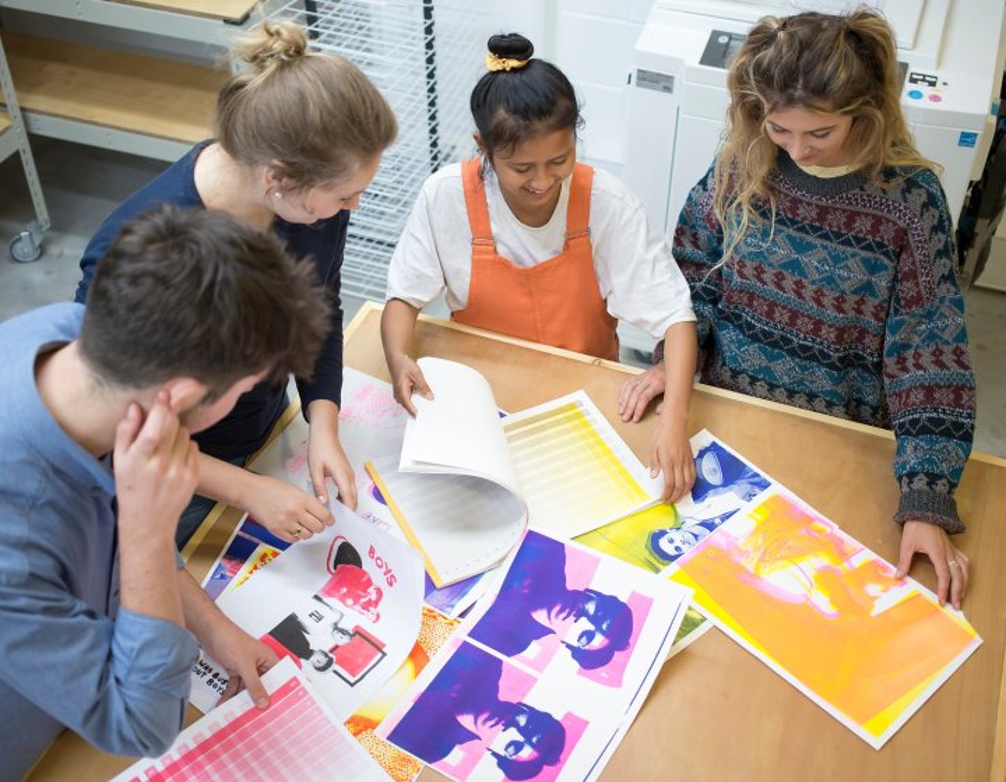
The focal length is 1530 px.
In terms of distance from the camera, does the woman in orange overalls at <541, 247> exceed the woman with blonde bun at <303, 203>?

yes

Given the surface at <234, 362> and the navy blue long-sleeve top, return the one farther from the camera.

The navy blue long-sleeve top lies farther out.

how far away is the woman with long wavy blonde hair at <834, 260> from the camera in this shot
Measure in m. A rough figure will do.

2.3 m, roughly.

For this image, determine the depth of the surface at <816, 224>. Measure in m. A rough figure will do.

Somewhere near 2.3 m.

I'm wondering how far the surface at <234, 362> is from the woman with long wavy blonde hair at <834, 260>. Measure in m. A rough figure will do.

Looks like 1.0 m.

